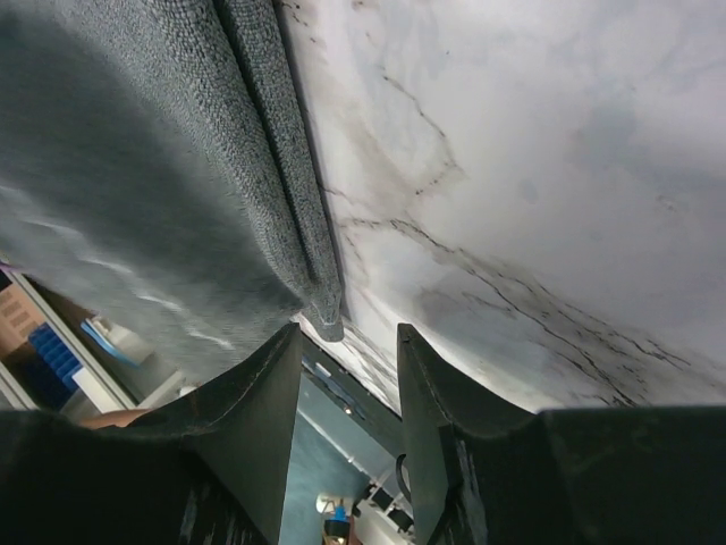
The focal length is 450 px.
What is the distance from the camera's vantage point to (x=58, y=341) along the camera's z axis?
2183mm

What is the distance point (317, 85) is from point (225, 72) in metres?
0.020

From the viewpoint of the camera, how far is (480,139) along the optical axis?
0.259 feet

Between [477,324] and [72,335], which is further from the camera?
[72,335]

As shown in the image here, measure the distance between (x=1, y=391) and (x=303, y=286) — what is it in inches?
100.45

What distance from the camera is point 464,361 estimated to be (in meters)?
0.152

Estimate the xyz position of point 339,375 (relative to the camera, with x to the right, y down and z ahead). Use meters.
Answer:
(-0.020, 0.076, 0.339)

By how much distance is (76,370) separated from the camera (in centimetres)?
214.1

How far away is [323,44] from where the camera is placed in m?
0.090

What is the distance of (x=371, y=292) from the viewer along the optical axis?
16.9 centimetres

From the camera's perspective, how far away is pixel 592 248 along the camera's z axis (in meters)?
0.078

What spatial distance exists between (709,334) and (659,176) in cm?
3.2

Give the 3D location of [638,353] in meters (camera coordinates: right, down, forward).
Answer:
(0.055, 0.016, 0.089)

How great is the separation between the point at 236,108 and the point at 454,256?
62 millimetres

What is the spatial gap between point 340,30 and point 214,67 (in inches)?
1.16

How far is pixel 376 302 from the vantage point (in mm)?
172

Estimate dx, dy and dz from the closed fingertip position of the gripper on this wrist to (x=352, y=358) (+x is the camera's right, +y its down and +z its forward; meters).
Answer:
(-0.002, 0.030, 0.115)

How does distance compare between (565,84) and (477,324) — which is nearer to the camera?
(565,84)

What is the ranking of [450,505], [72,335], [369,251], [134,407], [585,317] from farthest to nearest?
[72,335] → [134,407] → [369,251] → [585,317] → [450,505]

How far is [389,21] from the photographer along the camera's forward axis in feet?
0.244

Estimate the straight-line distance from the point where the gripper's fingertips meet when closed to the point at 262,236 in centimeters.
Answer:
4.2

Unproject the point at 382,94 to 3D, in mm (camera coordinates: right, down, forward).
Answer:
(3, -36, 88)

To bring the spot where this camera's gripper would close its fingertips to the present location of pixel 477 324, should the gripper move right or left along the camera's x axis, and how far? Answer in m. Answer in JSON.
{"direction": "right", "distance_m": 0.038}

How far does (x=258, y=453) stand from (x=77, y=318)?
2.624 metres

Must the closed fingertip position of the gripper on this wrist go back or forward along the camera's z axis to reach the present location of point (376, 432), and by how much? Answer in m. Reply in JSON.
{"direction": "forward", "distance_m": 0.231}

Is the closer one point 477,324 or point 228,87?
point 228,87

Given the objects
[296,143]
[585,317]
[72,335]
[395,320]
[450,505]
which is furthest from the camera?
[72,335]
